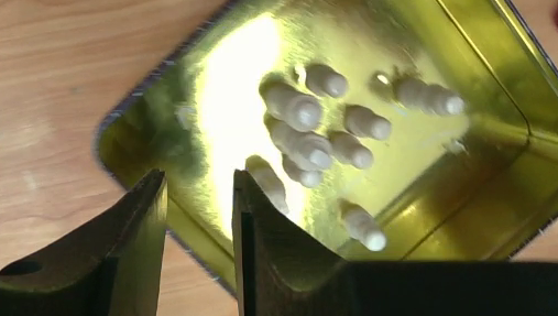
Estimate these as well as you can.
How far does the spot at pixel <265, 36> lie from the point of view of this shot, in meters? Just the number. 0.234
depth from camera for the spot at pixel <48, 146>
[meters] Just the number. 0.225
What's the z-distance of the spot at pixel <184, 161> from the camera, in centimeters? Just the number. 24.1
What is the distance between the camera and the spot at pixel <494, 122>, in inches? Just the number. 10.8
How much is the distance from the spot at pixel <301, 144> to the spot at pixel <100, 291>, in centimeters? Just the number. 15.5
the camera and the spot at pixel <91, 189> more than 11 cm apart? Yes.
